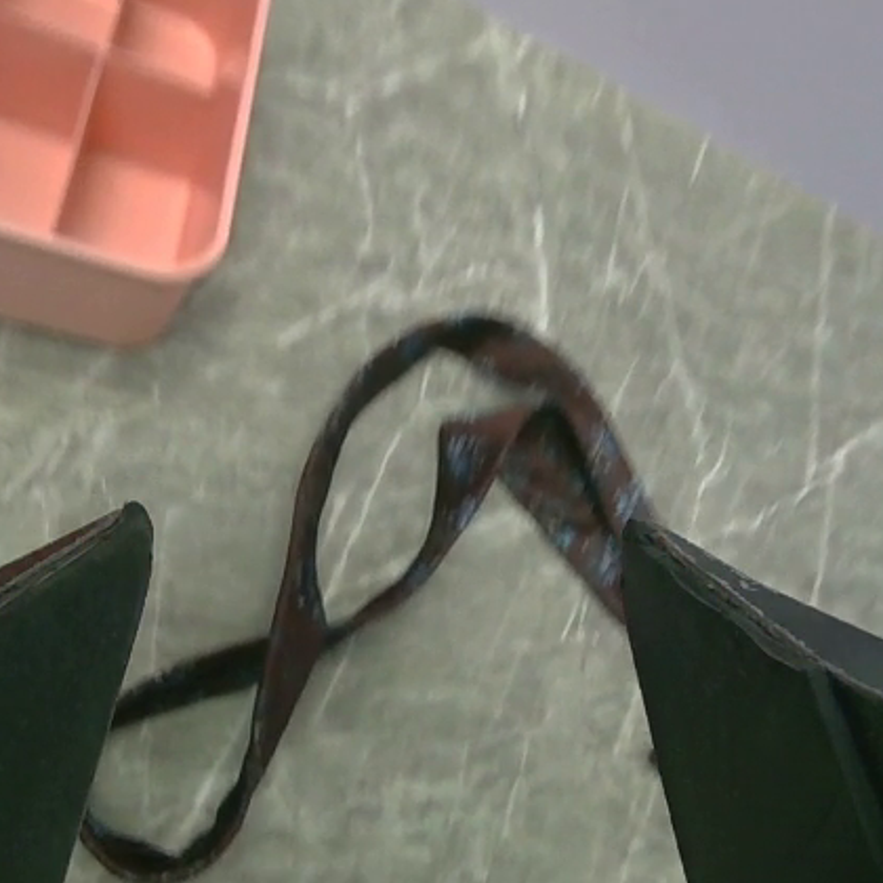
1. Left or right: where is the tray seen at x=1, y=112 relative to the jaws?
left
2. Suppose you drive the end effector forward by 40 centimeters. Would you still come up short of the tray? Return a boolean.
False
